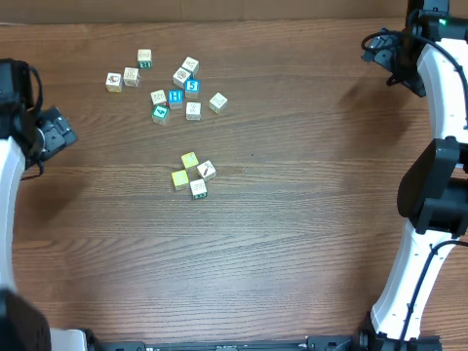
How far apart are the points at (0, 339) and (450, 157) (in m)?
0.528
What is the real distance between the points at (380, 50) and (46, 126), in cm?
61.1
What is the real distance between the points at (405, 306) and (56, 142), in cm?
58.2
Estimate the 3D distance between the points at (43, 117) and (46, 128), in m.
0.018
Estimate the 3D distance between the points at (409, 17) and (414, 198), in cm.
33.7
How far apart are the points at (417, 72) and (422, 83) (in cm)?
2.2
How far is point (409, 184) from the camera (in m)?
0.598
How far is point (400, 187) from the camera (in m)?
0.628
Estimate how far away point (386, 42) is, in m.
0.826
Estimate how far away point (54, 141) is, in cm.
70.4
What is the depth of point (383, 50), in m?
0.827
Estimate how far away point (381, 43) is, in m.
0.846
